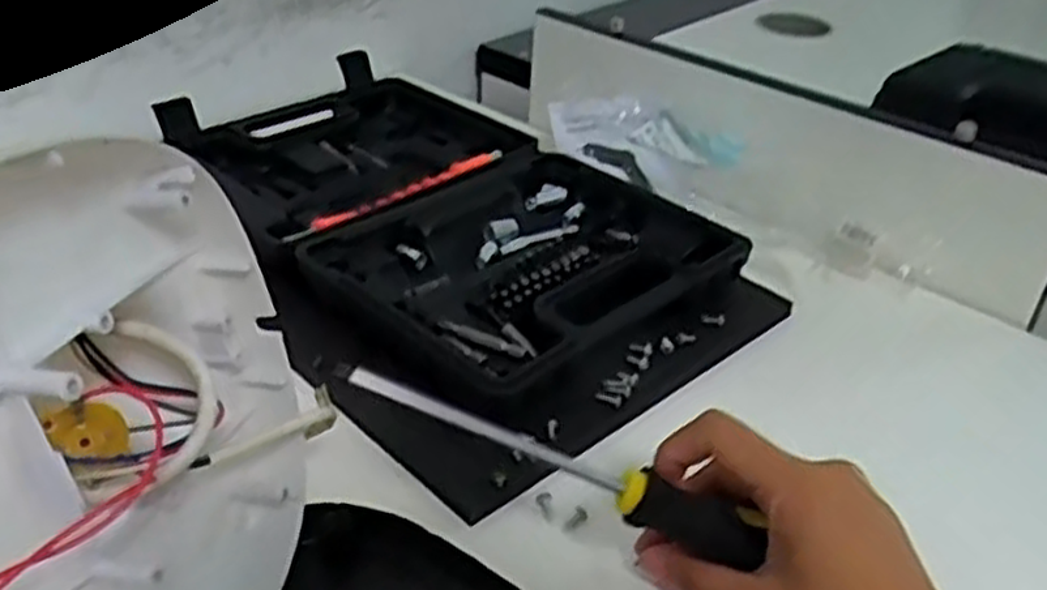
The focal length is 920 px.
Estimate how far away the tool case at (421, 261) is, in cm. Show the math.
Opposite edges: (184, 96), (470, 523)
Real size ≈ 31.5 cm
Size in the image = √((470 − 184)² + (523 − 96)²) = 514 px
Distance from the camera = focal length × real size / size in the image = 920 × 31.5 / 514 = 56.4 cm
